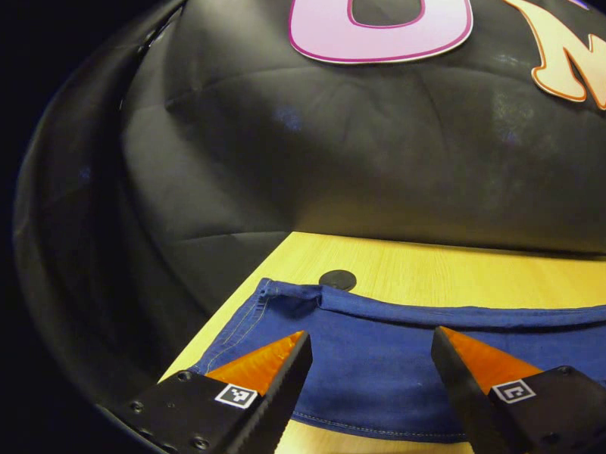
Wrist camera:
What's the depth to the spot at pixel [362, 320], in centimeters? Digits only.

23.2

